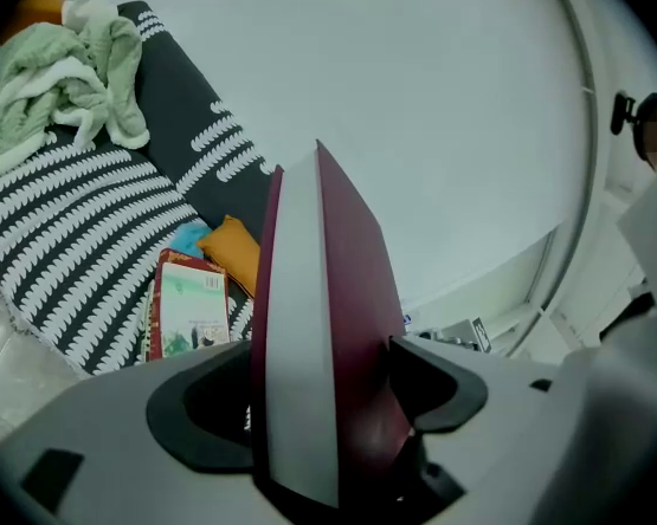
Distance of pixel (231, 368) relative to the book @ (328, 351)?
2 inches
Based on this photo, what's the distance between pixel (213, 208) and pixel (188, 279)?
13 inches
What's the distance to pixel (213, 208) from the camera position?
22 inches
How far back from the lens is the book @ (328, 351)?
3 inches
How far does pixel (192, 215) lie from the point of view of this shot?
20 inches
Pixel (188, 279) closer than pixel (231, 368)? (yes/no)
no
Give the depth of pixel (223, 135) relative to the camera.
17 inches
